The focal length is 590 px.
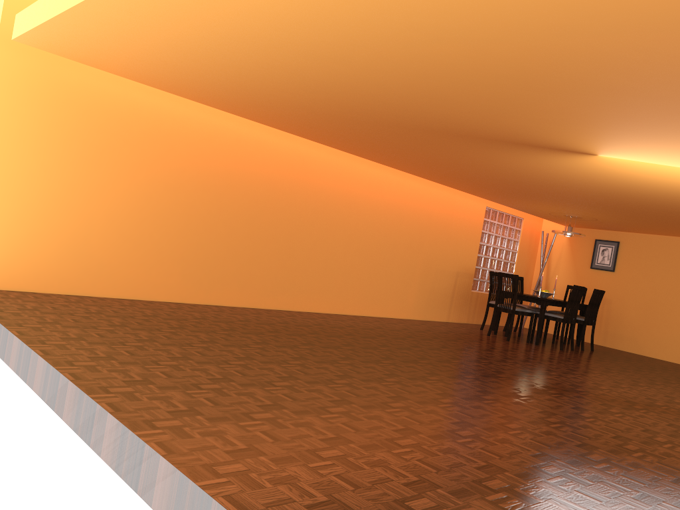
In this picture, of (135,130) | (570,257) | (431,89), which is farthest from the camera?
(570,257)

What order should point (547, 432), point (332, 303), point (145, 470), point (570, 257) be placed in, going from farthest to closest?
point (570, 257)
point (332, 303)
point (547, 432)
point (145, 470)

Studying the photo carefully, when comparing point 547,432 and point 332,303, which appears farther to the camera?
point 332,303

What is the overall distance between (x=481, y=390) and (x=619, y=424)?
0.81 m

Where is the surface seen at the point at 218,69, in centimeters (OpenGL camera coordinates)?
(-76, 117, -371)

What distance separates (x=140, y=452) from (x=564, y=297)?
7.62 meters

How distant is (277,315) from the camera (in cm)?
568

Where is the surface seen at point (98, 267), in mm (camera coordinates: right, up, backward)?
(-1988, -101, -4849)

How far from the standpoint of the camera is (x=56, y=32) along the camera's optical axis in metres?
3.53

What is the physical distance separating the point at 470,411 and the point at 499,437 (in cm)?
41

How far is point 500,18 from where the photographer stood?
2.29 meters

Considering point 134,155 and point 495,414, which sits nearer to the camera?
point 495,414

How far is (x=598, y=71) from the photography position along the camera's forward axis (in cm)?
265

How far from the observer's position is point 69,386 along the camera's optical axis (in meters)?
2.43

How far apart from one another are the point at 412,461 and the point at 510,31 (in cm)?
174

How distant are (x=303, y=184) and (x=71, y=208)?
2.34 meters

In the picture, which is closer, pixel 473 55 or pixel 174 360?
pixel 473 55

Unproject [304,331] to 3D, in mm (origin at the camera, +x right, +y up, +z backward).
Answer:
(-300, -643, -4981)

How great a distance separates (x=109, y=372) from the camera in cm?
265

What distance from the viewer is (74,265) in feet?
15.5

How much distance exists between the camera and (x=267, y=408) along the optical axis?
253cm

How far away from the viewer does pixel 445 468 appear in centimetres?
216

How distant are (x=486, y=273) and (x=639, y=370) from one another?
110 inches
